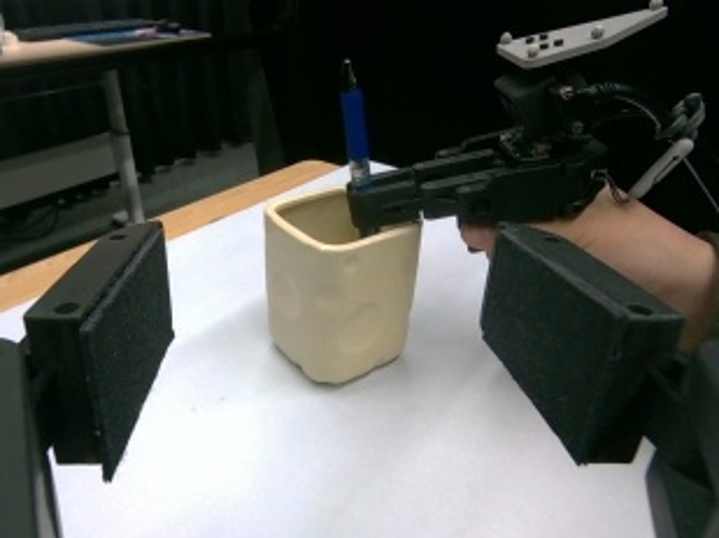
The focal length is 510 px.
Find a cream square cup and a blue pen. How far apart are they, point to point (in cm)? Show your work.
Cream square cup: pixel (338, 273), depth ≈ 28.7 cm
Blue pen: pixel (352, 103), depth ≈ 28.0 cm
Difference in the image plane ≈ 9.4 cm
Depth difference = 28.7 - 28.0 = 0.7 cm
Total distance = sqrt(difference in the image plane^2 + depth difference^2) = sqrt(9.4^2 + 0.7^2) = 9.4 cm
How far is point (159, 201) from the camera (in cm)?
219.9
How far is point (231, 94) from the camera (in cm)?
254.5
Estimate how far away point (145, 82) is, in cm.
219.4
